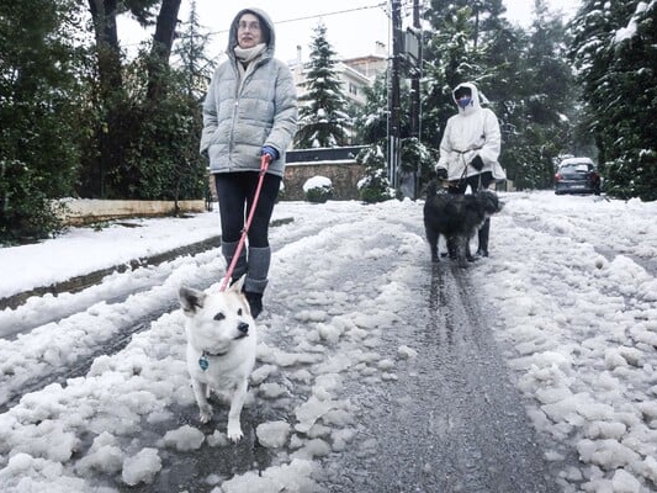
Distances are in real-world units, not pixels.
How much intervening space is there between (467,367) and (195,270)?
376 centimetres

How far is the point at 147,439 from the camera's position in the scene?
233cm

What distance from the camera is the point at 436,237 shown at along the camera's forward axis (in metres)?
6.33

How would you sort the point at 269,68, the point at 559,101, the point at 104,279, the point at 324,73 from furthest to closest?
1. the point at 559,101
2. the point at 324,73
3. the point at 104,279
4. the point at 269,68

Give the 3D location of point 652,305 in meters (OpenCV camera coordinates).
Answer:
(2.80, 0.50, 4.12)

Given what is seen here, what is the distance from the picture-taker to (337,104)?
33277 millimetres

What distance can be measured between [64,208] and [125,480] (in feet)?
24.0

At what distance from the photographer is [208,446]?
2283 mm

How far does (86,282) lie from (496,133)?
531 centimetres

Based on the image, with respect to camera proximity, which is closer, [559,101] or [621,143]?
[621,143]

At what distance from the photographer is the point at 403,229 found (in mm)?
9627

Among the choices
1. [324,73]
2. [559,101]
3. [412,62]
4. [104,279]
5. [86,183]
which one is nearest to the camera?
[104,279]

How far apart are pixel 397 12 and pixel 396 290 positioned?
18236mm

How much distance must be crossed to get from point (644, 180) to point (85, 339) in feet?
53.5

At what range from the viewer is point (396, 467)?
6.85ft

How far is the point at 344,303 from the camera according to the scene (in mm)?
4530

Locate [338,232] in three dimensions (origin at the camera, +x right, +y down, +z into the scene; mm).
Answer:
(193, -274, 9319)

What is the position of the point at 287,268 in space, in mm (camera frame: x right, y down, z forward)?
(-515, 274, 6114)

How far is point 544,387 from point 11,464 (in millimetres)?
2651

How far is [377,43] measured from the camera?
61.7 metres

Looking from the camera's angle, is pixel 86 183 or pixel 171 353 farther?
pixel 86 183

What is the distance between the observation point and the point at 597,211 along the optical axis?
40.1ft

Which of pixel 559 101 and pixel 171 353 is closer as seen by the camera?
pixel 171 353
